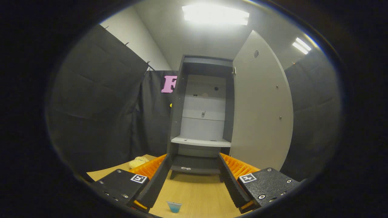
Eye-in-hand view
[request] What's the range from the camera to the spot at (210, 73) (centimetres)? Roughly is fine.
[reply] 75
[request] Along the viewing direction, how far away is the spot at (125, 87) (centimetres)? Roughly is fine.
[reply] 88
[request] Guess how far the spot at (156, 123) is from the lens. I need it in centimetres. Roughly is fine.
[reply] 105
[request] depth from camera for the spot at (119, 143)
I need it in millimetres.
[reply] 731
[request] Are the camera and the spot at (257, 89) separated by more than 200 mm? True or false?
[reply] true
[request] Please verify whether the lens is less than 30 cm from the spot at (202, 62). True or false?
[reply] false
